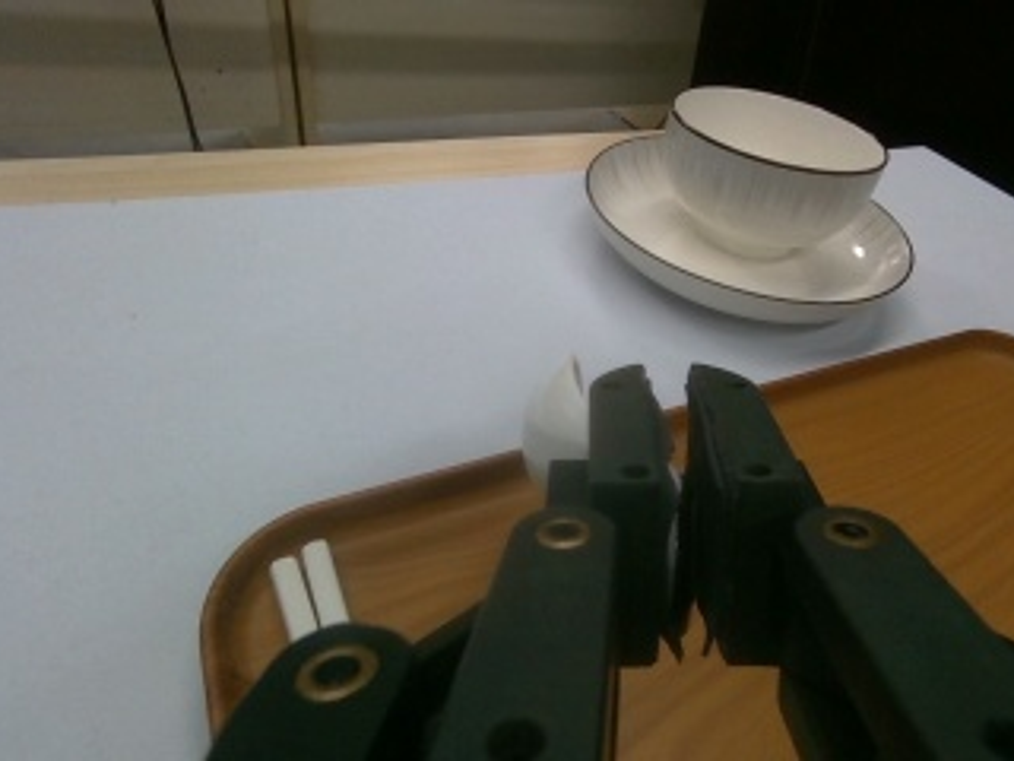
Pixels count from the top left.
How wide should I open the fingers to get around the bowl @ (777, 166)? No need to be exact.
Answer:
I'd put it at 10 centimeters.
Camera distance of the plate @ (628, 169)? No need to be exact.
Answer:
Looks like 41 centimeters.
